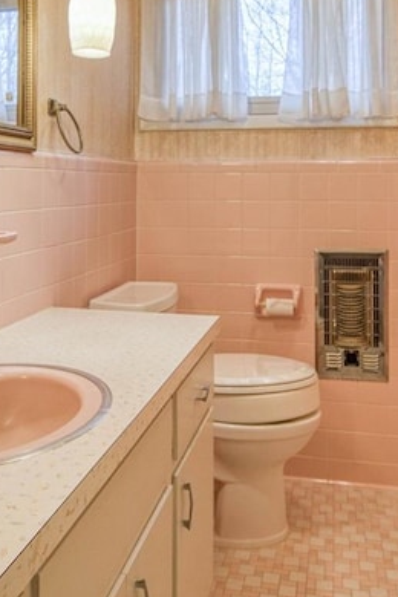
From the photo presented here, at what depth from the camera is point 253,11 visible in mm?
2328

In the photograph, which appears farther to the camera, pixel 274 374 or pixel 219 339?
pixel 219 339

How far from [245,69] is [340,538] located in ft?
5.59

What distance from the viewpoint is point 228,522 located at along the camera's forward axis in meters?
2.16

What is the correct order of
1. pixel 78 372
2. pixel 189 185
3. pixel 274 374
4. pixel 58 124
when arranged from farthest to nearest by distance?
pixel 189 185, pixel 274 374, pixel 58 124, pixel 78 372

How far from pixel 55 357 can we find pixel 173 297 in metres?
1.02

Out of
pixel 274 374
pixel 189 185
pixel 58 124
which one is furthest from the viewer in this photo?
pixel 189 185

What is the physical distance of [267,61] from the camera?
2.35 m

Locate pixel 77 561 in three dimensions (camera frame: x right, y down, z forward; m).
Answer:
(-0.15, 0.30, 0.83)

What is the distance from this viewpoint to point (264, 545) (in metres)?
2.18

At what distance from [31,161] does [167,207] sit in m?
0.98

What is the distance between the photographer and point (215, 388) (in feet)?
6.45

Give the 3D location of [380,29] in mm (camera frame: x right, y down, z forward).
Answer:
(712, -1052, 2192)

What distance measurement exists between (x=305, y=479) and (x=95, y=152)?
5.00 feet

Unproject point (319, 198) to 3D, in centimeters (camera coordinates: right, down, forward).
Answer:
(48, -42, 240)

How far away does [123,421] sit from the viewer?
970 mm

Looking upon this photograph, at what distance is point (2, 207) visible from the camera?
4.85 ft

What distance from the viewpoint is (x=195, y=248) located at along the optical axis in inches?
99.8

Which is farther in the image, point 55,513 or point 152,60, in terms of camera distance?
point 152,60

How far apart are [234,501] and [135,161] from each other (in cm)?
131

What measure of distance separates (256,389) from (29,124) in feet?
3.47

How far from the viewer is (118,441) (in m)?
0.92

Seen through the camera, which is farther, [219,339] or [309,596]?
[219,339]
